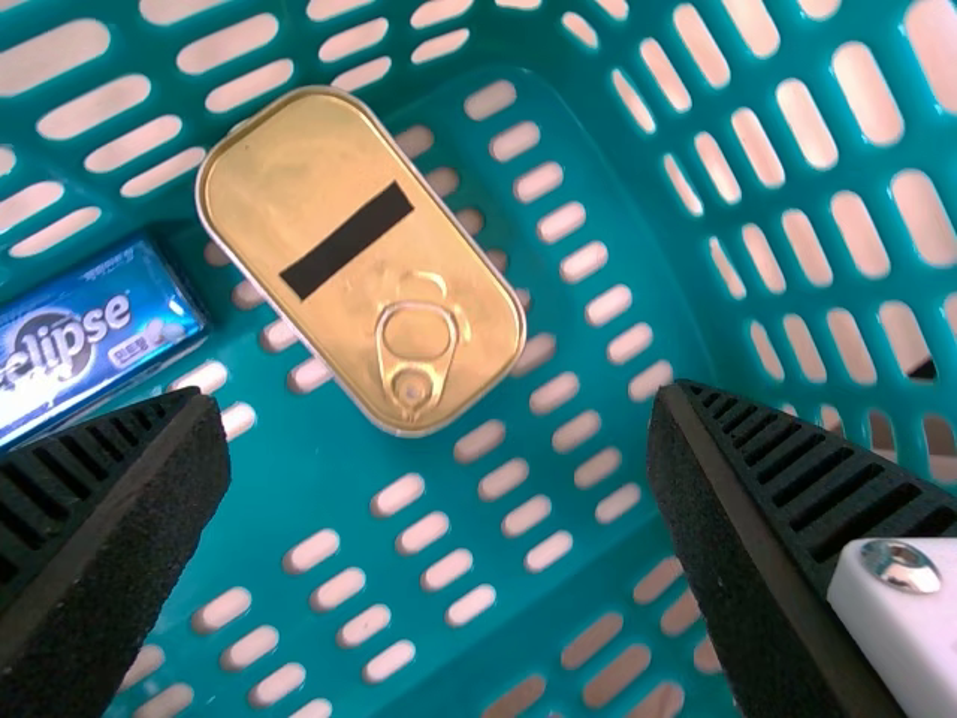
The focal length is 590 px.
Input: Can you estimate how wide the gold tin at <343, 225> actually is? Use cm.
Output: ~5.5 cm
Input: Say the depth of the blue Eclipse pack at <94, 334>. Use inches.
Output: ~7.0 in
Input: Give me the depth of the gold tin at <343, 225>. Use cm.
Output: ~16.6 cm
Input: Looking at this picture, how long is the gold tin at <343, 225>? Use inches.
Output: ~4.0 in
